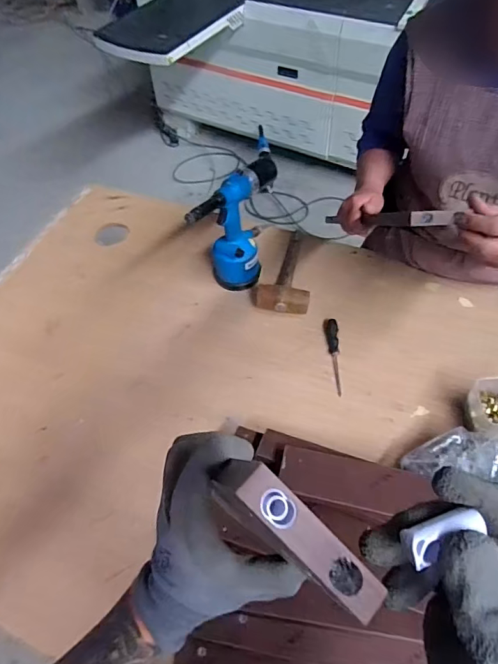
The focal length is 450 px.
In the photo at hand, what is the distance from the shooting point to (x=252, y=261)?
1.095 meters

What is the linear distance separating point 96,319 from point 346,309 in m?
0.597

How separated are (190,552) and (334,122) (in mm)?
2360

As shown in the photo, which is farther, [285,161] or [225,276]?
[285,161]

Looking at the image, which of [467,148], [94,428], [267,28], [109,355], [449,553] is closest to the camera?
[449,553]

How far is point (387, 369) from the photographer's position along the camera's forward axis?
0.987 metres

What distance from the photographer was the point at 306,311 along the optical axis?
107.9 centimetres

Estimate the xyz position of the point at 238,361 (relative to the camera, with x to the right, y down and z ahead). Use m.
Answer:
(-0.024, 0.065, 1.005)

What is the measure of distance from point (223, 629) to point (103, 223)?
3.534 ft

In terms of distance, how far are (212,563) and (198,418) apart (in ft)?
2.046

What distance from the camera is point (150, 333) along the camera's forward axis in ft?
3.409

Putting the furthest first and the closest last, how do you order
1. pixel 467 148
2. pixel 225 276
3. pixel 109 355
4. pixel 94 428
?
1. pixel 225 276
2. pixel 109 355
3. pixel 94 428
4. pixel 467 148

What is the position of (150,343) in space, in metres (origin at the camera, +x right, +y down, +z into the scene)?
(-0.224, 0.025, 1.021)

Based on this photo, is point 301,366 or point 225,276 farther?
point 225,276

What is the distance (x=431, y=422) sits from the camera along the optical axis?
2.981ft

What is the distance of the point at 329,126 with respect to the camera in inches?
90.79

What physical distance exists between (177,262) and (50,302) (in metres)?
0.334

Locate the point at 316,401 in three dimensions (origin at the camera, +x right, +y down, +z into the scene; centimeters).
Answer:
(14.2, 14.6, 94.6)

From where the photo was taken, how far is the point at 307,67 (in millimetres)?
2175

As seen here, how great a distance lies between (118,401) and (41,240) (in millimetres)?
623

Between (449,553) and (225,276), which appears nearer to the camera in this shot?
(449,553)

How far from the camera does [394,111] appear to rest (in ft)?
2.999

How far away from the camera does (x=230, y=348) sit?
3.348 feet
